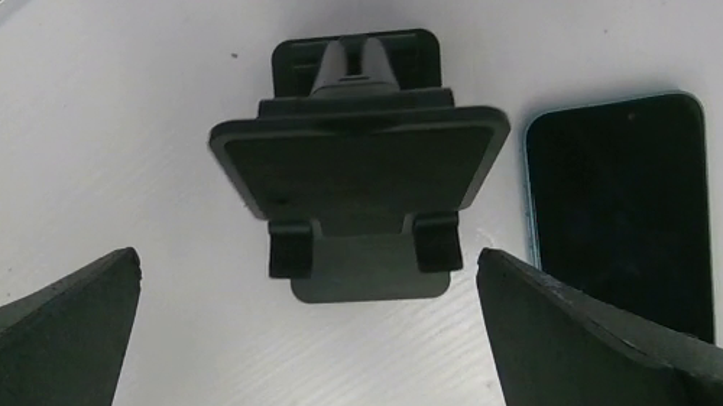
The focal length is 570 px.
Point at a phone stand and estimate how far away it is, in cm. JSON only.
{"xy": [360, 165], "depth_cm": 14.2}
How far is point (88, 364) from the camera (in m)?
0.117
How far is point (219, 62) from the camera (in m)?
0.247
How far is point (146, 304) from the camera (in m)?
0.267
